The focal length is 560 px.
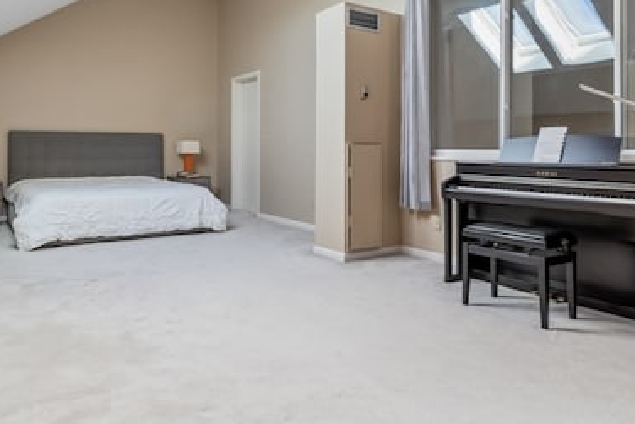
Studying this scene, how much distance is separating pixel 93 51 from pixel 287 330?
19.1 feet

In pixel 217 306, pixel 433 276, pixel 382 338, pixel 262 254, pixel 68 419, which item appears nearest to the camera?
pixel 68 419

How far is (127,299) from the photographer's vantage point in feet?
10.9

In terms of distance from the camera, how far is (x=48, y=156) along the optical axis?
6925 millimetres

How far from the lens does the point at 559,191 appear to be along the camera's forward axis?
122 inches

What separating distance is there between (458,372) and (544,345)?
0.59 metres

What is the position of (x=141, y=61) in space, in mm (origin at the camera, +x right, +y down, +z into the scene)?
(-2408, -2054, 7499)

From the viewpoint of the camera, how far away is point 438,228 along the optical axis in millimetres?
4555

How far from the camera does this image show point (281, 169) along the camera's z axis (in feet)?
22.3

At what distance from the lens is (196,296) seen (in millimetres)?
3409

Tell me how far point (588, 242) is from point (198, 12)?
6.39m

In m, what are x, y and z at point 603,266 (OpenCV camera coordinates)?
(1.60, 0.30, 3.22)

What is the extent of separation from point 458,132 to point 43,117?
5214 mm

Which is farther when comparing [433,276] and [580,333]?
[433,276]

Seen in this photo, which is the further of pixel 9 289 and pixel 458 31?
pixel 458 31

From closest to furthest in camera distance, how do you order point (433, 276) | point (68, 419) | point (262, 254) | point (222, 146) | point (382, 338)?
point (68, 419), point (382, 338), point (433, 276), point (262, 254), point (222, 146)

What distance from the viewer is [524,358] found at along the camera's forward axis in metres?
2.47

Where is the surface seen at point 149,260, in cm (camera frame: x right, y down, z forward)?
(-132, 38, 441)

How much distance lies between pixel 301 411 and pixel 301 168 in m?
4.62

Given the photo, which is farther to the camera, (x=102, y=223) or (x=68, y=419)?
(x=102, y=223)

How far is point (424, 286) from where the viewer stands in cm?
374

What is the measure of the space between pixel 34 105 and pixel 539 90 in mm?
5892

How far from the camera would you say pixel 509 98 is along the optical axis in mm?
4062
